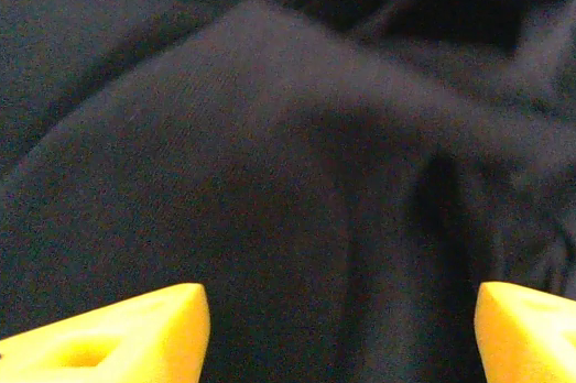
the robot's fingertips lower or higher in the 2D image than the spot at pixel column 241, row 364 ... higher
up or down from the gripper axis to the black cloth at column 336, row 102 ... up
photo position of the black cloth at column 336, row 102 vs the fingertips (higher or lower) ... higher
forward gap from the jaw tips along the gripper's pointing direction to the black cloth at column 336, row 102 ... 3.0cm
